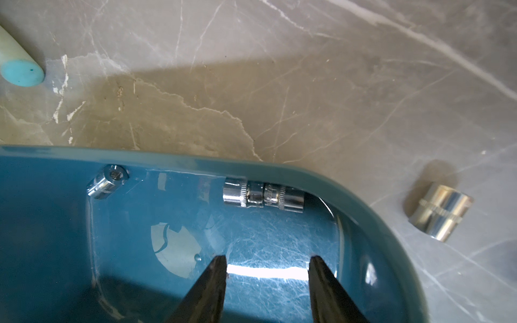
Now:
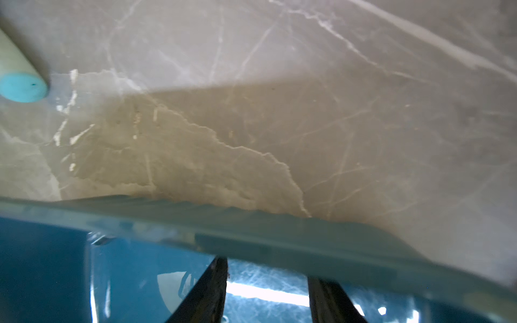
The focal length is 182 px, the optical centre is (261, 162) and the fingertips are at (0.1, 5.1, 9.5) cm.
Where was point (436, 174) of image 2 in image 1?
[352, 114]
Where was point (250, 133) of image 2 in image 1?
[210, 96]
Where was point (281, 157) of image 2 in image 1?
[235, 113]
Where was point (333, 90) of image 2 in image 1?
[271, 53]
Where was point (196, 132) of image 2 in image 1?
[168, 99]
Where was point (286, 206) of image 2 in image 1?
[241, 153]
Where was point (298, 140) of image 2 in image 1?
[247, 98]
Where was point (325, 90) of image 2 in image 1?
[266, 53]
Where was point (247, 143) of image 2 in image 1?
[209, 104]
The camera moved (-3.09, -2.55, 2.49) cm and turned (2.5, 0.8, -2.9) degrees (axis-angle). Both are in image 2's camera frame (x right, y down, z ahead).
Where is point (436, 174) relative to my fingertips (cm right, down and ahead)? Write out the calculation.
In image 1: (352, 114)
Lens distortion: small
Without the rotation = (352, 114) rotated by (-2.5, -0.8, 2.9) degrees = (350, 127)
Parallax in x = 350 − 436 = -86 px
Pixels from centre = 350 − 261 = 89 px
Depth = (focal length × move right − pixels from centre × move ahead) / parallax = (182 × (-3.09) − 89 × 2.49) / (-86) = (-562.38 − 221.61) / (-86) = -783.99 / (-86) = 9.1 cm
Right of the camera = (x − centre x) × depth / focal length = (436 − 261) × 9.1 / 182 = 8.8 cm
Down from the camera = (y − centre y) × depth / focal length = (174 − 162) × 9.1 / 182 = 0.6 cm
Offset = (right, down, depth) − fingertips = (8.8, 0.6, 9.1) − (0.1, 5.1, 9.5) = (8.7, -4.5, -0.4) cm
Between the fingers? no
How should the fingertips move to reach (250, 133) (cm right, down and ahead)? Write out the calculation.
In image 1: (210, 96)
Lens distortion: small
Without the rotation = (210, 96) rotated by (-2.5, -0.8, 2.9) degrees = (211, 102)
Parallax in x = 211 − 250 = -39 px
Pixels from centre = 211 − 261 = -50 px
Depth = (focal length × move right − pixels from centre × move ahead) / parallax = (182 × (-3.09) − (-50) × 2.49) / (-39) = (-562.38 − (-124.5)) / (-39) = -437.88 / (-39) = 11.2 cm
Right of the camera ≈ -0.7 cm
Down from the camera ≈ -1.6 cm
Offset = (right, down, depth) − fingertips = (-0.7, -1.6, 11.2) − (0.1, 5.1, 9.5) = (-0.8, -6.7, 1.7) cm
Between the fingers? no
